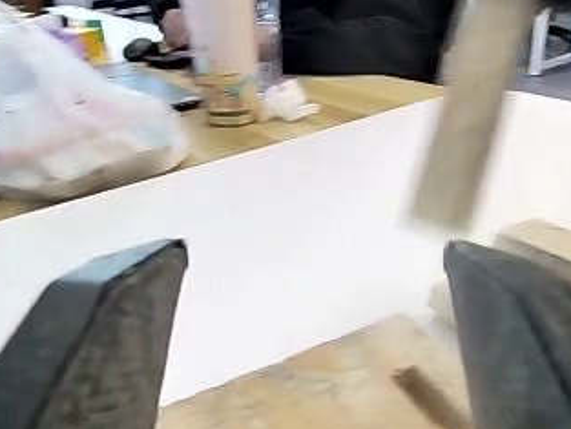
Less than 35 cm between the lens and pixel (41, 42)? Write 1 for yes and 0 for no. 0
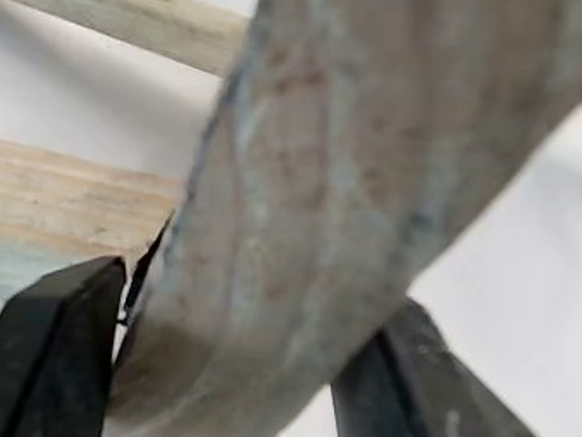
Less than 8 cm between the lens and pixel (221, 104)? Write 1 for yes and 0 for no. 1
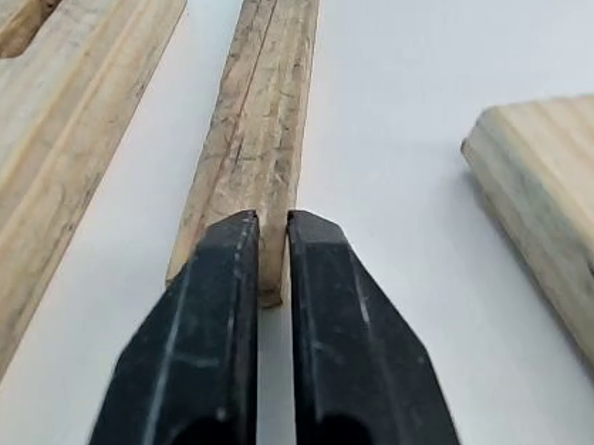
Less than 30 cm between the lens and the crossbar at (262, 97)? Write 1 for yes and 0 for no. 1
